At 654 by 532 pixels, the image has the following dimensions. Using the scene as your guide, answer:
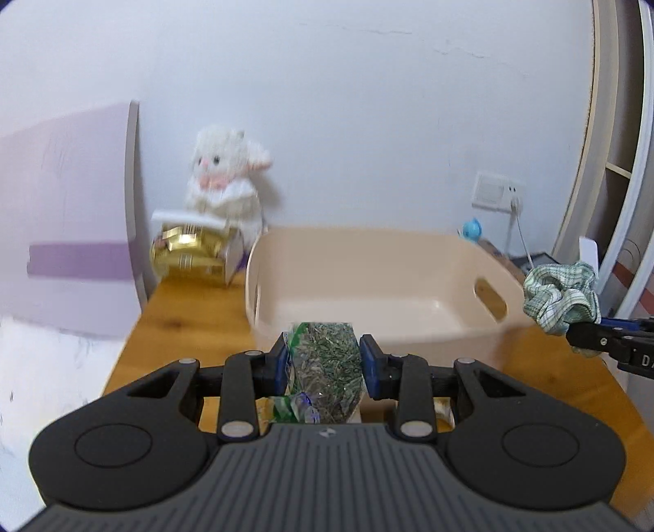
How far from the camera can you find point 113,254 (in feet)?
1.73

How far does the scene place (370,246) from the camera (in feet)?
1.32

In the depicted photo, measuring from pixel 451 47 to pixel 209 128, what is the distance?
0.53m

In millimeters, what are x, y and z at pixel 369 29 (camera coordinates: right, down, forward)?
(81, -470, 468)

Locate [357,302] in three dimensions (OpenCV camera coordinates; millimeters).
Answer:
(41, 52, 436)

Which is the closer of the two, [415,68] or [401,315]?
[401,315]

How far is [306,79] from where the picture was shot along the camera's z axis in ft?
1.69

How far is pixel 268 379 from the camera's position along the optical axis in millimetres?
99

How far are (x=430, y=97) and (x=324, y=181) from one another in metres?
0.30

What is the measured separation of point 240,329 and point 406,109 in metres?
0.53

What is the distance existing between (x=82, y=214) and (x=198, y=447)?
26.55 inches

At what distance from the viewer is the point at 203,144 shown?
1.523ft

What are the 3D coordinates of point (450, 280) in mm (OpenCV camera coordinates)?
(182, 21, 430)

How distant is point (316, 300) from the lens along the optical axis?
1.399 ft

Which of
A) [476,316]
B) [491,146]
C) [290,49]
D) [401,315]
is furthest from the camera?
[491,146]

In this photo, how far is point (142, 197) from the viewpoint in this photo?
0.58m

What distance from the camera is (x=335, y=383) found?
0.407ft

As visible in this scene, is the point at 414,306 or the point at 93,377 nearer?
the point at 414,306

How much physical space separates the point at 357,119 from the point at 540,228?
63.8 cm

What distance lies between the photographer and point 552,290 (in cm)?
18.8

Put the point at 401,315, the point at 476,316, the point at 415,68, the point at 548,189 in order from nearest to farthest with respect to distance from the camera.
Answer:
the point at 476,316 < the point at 401,315 < the point at 415,68 < the point at 548,189

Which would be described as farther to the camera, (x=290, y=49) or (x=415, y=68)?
(x=415, y=68)

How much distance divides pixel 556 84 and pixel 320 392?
3.006 ft
